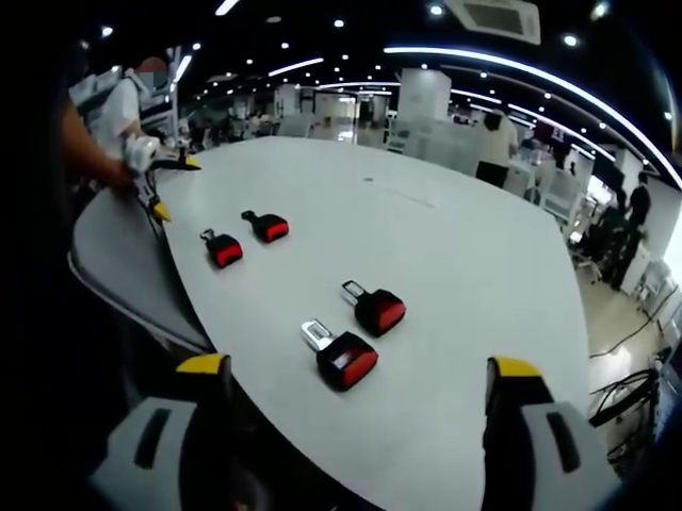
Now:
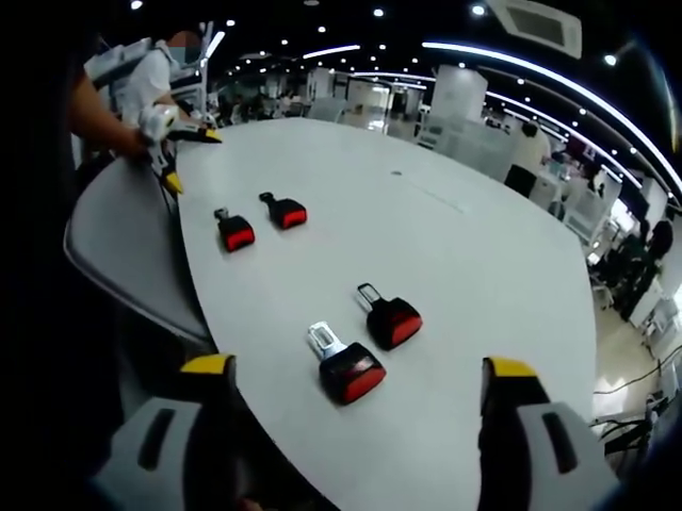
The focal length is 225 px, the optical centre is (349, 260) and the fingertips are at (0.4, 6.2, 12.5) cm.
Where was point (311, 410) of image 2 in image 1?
[313, 398]
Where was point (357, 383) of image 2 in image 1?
[353, 369]
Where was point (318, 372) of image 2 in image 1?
[315, 362]
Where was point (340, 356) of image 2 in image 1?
[334, 345]
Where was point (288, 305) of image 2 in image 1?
[280, 308]
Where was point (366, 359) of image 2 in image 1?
[358, 346]
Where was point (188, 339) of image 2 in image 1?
[190, 349]
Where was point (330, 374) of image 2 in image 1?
[327, 363]
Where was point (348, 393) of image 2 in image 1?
[346, 379]
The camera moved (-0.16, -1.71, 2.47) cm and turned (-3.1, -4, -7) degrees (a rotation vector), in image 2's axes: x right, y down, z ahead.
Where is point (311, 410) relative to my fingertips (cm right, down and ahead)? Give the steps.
Match in image 1: (313, 398)
Lens distortion: too large to triangulate
Estimated depth ≈ 16.9 cm
Right of the camera ≈ -3.4 cm
Down from the camera ≈ 13.6 cm
From the fingertips = (right, down, depth) - fingertips = (-3.4, 13.6, 16.9) - (0.4, 6.2, 12.5) = (-3.8, 7.4, 4.4) cm
Between the fingers? no
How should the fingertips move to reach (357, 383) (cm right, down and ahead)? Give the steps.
Match in image 1: (353, 369)
Lens distortion: too large to triangulate
Estimated depth ≈ 17.3 cm
Right of the camera ≈ 0.7 cm
Down from the camera ≈ 10.7 cm
From the fingertips = (right, down, depth) - fingertips = (0.7, 10.7, 17.3) - (0.4, 6.2, 12.5) = (0.3, 4.5, 4.8) cm
Between the fingers? no
